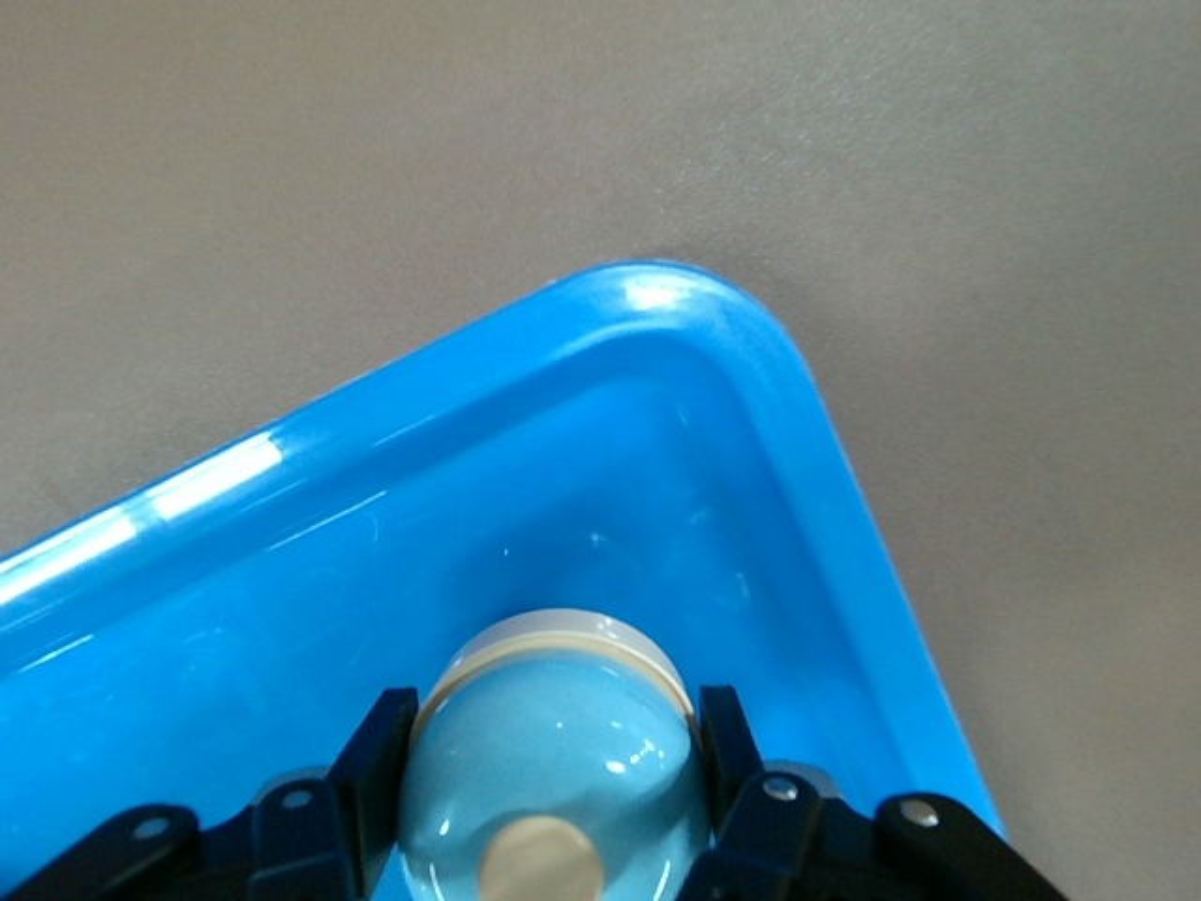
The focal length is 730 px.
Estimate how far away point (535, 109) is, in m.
0.165
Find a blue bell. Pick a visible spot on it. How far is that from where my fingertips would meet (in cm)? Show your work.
Where the fingertips would meet: pixel (556, 717), depth ~ 16.4 cm
Blue bell: pixel (556, 753), depth ~ 12.1 cm
Forward = object depth - fingertip depth = 12.1 - 16.4 = -4.3 cm
Right of the fingertips ~ 0.3 cm
Down from the fingertips ~ -1.0 cm
Total distance = sqrt(forward**2 + right**2 + down**2) = sqrt((-4.3)**2 + 0.3**2 + (-1.0)**2) = 4.4 cm
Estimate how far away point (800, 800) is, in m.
0.109
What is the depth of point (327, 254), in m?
0.168
